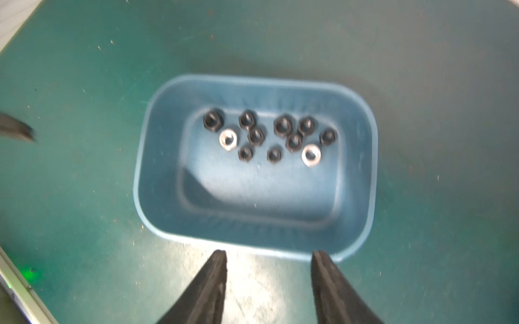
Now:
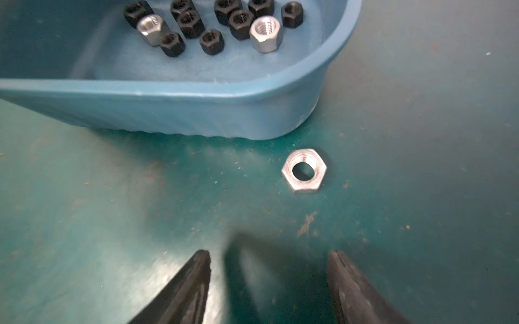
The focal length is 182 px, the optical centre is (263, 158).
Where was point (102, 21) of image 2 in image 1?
[187, 128]
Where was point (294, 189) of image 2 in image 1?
hidden
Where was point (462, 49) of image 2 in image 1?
[430, 175]
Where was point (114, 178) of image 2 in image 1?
hidden
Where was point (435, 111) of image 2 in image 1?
[406, 218]
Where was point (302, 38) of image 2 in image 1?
[334, 155]
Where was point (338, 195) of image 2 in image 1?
[350, 263]
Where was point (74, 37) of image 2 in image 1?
[177, 151]
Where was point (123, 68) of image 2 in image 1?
[212, 169]
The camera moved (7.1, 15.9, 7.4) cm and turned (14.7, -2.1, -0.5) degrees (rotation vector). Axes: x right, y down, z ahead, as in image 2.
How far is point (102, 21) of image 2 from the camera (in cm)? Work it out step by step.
In image 1: (187, 128)
Lens distortion: small, but non-square pixels can throw off triangulation
Depth ≈ 18.8 cm
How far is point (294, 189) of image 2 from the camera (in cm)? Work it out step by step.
In image 1: hidden, so can't triangulate
Depth ≈ 11.3 cm
